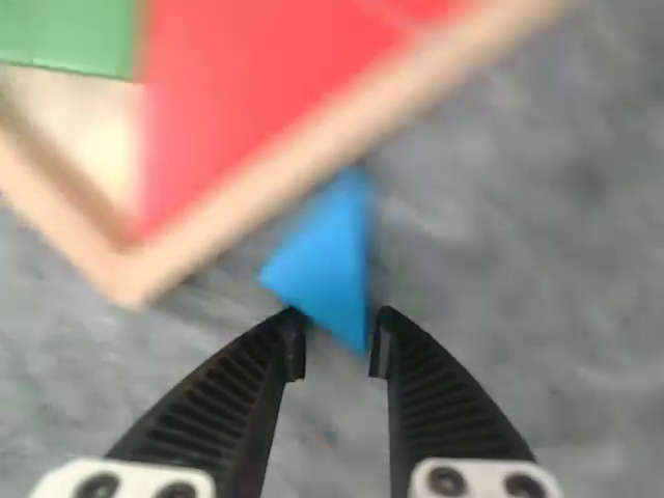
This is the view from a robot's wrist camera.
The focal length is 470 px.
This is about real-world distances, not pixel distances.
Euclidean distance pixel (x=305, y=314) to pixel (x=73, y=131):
7 centimeters
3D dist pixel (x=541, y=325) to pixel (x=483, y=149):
5 centimeters
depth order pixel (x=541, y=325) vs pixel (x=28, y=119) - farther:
pixel (x=541, y=325)
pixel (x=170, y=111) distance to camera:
10 centimeters
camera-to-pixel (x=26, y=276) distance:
11 centimeters
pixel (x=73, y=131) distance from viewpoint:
10 centimeters
